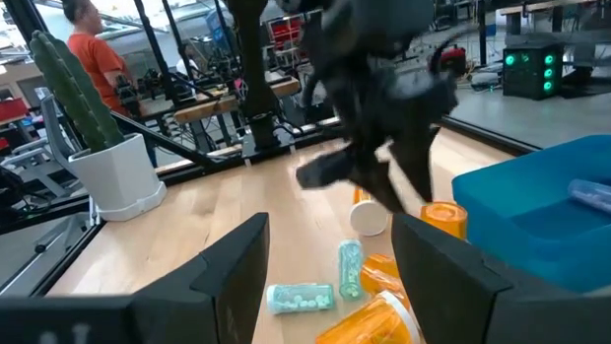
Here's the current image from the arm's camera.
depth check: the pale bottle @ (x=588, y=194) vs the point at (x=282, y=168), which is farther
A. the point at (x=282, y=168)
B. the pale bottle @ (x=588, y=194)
A.
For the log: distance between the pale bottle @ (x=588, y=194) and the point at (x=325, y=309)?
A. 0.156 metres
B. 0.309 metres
B.
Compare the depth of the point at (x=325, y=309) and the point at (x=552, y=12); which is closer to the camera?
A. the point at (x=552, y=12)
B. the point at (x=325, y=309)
B.
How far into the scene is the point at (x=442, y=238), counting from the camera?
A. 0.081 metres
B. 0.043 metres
A.
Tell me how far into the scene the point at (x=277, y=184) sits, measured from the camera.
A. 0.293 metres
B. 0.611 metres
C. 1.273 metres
B.
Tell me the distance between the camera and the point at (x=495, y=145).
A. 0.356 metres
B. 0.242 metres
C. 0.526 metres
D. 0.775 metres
C.
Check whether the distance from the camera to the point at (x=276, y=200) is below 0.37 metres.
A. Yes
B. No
B.
